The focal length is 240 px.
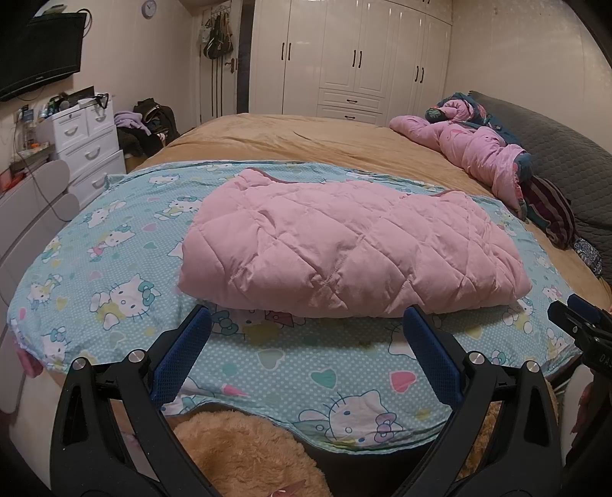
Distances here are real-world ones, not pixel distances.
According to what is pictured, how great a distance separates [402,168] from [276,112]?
6.933 ft

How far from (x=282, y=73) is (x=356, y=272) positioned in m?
2.678

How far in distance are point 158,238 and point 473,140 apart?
1342 millimetres

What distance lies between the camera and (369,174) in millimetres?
711

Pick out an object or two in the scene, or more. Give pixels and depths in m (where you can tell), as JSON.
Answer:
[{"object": "fuzzy brown cushion", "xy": [245, 455]}, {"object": "bed", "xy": [306, 142], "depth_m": 0.969}, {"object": "cartoon-cat sheet", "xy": [115, 245], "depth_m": 0.347}]

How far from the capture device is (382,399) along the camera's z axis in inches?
8.48

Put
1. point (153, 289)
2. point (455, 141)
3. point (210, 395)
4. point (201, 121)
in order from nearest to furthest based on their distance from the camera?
point (210, 395), point (153, 289), point (455, 141), point (201, 121)

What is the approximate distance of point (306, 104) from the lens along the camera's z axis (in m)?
2.351

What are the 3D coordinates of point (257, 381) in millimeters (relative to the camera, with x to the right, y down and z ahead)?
(-53, 151, 222)

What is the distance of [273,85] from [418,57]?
5.844 ft

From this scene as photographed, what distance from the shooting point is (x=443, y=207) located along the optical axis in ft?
1.225

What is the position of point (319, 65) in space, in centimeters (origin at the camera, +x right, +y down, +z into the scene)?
(15.5, -196.5, 205.0)

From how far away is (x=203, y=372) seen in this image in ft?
0.710

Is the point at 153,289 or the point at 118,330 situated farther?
the point at 153,289

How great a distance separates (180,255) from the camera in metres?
0.351

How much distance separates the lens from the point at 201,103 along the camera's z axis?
2.665 m

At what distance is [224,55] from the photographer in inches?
81.85

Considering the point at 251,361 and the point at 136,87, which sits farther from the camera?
the point at 136,87
